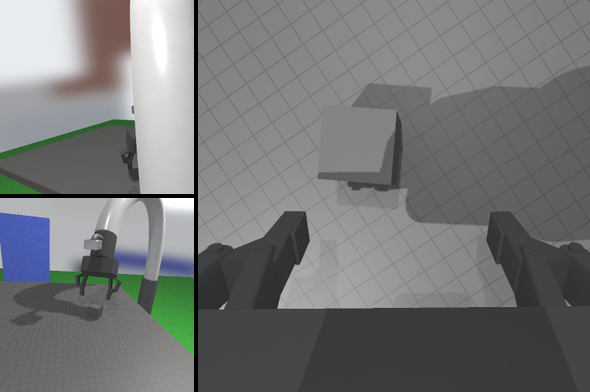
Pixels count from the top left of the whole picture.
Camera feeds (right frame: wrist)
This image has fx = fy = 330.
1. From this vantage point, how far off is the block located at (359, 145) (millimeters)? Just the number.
151
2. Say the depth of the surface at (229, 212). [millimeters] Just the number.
193
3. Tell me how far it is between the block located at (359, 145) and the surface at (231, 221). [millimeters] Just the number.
96
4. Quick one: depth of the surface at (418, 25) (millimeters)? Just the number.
180
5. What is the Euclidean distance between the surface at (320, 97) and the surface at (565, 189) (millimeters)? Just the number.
145
